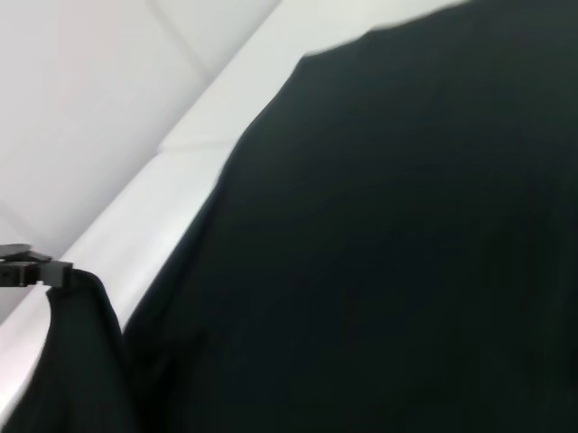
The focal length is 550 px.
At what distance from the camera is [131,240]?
69.1cm

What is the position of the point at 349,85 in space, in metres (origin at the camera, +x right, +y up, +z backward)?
(0.062, 0.151, -0.622)

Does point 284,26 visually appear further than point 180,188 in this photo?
Yes

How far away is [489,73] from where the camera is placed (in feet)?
1.556

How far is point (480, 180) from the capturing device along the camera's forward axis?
1.272 feet

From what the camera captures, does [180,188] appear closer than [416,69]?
No

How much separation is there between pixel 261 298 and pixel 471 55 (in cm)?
29.7

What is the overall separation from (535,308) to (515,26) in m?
0.312

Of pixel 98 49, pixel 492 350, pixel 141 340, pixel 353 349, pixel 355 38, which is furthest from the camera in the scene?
pixel 98 49

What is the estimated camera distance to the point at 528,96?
1.389 feet

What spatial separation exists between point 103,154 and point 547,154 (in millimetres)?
715

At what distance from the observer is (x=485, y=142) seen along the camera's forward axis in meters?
0.414

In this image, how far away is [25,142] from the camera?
82.1 centimetres

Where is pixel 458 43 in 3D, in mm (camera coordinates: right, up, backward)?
(161, 171, -541)

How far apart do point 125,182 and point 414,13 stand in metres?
0.535

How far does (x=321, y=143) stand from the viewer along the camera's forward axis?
0.563 metres

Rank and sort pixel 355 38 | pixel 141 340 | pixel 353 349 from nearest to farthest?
pixel 353 349
pixel 141 340
pixel 355 38

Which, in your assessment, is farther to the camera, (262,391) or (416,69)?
(416,69)

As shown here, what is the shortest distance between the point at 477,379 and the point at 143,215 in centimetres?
53.7

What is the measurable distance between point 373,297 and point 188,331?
180mm

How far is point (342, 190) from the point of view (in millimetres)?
480

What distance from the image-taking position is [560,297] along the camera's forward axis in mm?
293

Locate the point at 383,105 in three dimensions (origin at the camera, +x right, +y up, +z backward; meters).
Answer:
(0.088, 0.111, -0.543)
